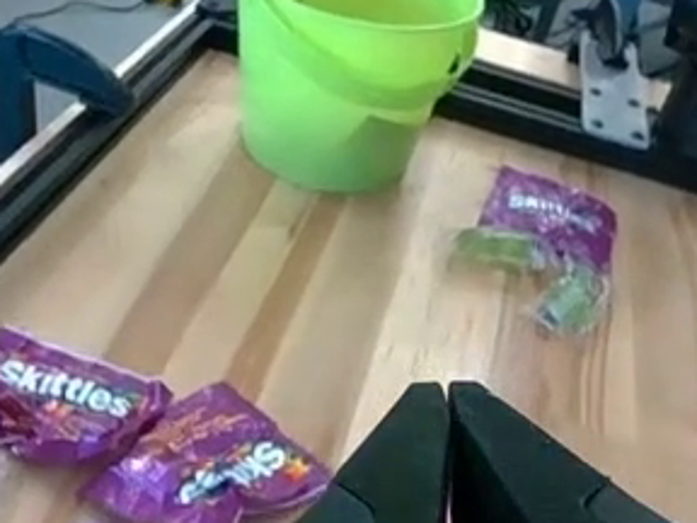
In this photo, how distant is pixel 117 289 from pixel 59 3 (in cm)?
243.5

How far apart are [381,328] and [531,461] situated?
0.321 metres

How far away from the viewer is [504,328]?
415mm

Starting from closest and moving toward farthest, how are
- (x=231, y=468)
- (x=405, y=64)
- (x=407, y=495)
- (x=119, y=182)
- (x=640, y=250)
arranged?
(x=407, y=495) < (x=231, y=468) < (x=405, y=64) < (x=119, y=182) < (x=640, y=250)

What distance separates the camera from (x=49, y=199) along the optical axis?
0.426 metres

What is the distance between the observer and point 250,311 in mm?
392

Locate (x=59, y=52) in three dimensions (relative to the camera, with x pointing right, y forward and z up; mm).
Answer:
(-167, 462, 121)

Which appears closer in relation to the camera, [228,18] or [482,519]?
[482,519]

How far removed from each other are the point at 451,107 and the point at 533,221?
132 millimetres

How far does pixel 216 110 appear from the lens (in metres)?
0.530

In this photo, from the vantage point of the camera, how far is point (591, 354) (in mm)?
412

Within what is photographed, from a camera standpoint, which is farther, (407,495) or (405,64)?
(405,64)

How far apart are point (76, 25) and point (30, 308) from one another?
2.302 meters

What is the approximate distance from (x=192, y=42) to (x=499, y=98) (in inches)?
8.91

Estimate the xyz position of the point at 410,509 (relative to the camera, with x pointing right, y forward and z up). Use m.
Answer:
(0.005, 0.068, -0.022)

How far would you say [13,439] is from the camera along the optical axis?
0.995ft

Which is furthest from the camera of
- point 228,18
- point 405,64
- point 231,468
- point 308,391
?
point 228,18

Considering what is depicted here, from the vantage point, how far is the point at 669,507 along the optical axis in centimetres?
34.3

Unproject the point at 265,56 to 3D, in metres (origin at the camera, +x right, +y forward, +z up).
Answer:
(-0.045, 0.434, 0.112)

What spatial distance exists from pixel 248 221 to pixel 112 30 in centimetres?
223.4

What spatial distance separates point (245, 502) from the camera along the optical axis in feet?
0.993

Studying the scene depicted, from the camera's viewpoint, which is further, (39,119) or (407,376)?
(39,119)

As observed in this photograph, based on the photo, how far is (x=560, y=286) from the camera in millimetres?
445
